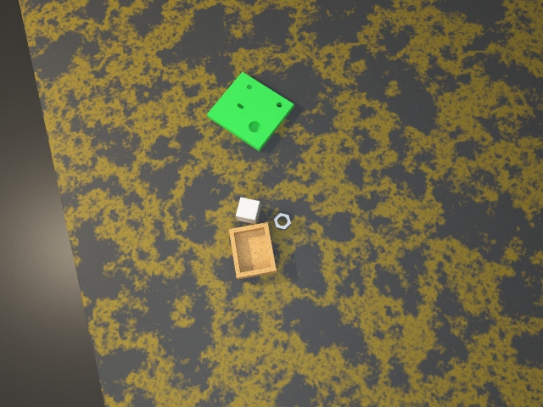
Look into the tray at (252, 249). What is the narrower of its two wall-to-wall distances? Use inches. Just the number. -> 2.0
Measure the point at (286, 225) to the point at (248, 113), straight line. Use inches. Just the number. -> 8.7
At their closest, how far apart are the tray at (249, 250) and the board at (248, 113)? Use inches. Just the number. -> 5.4
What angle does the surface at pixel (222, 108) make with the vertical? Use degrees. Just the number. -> 90
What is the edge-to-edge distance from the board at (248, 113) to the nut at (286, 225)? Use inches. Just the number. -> 4.9
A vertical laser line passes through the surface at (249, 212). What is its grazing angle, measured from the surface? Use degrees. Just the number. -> 90
